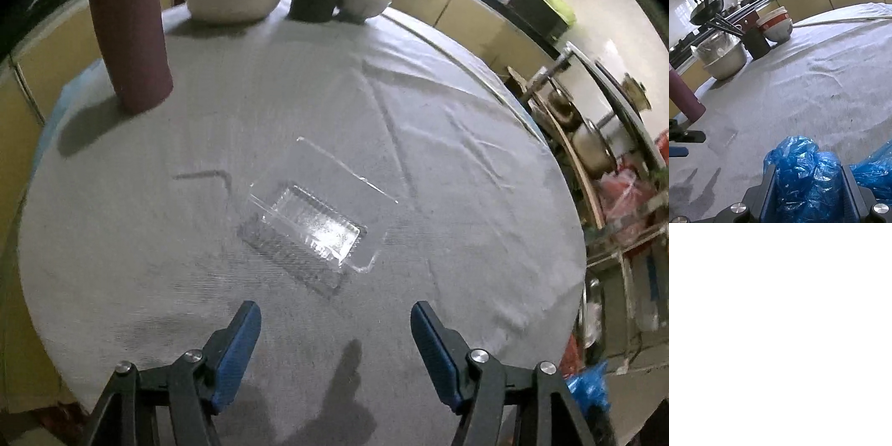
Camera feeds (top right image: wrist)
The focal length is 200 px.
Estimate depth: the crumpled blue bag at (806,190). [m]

Around 0.104 m.

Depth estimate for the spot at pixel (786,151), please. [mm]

About 126 mm.

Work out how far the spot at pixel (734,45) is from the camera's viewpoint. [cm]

Close to 65.2 cm.

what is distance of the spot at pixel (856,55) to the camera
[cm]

36.4 cm from the camera.

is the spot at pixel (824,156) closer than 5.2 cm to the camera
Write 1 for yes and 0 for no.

0

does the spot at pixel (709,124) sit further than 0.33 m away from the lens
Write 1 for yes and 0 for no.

1

